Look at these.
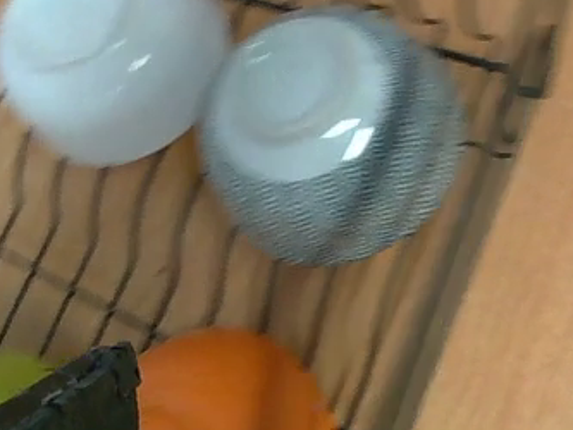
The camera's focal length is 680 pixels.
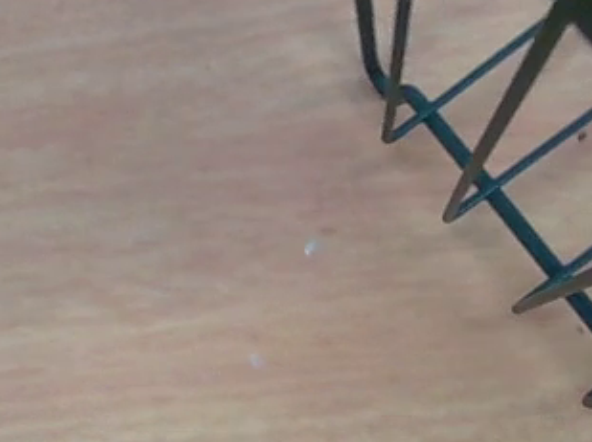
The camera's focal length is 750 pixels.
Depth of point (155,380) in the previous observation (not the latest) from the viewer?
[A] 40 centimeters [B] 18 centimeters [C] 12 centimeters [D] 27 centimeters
D
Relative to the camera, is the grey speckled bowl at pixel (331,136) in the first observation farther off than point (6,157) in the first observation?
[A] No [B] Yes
A
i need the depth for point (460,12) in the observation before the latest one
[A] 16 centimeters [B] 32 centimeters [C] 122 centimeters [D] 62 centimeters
B
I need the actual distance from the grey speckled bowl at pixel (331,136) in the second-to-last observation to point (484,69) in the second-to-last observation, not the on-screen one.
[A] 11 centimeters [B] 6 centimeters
A
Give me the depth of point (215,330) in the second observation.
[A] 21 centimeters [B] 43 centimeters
A
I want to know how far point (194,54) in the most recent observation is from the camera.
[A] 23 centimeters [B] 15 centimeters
A
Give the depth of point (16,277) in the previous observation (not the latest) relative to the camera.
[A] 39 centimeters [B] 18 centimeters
A
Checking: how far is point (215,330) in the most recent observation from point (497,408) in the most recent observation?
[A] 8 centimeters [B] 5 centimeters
A
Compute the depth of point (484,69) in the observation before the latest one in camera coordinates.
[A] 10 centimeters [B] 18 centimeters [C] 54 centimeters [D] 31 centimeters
D
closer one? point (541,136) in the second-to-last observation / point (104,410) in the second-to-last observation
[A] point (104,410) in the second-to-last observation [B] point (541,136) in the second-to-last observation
A
